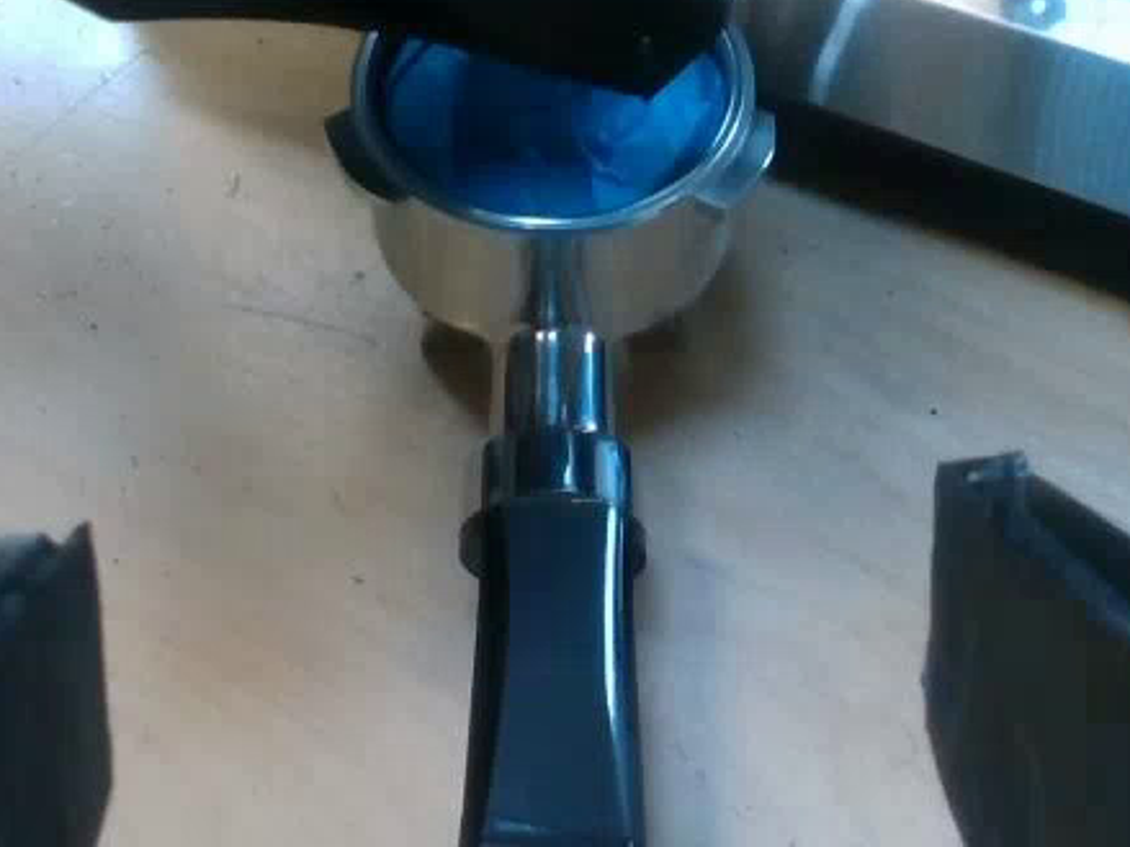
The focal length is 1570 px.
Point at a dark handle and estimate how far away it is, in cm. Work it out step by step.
Position in the image: (557, 562)
Endpoints: (474, 670), (634, 670)
Size in the image = 634 - 474 = 160 px
Real size: about 2.1 cm
Depth = focal length * real size / size in the image = 1570 * 2.1 / 160 = 20.6 cm
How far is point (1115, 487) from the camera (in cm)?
25.3
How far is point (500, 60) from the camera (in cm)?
19.7
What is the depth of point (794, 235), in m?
0.29
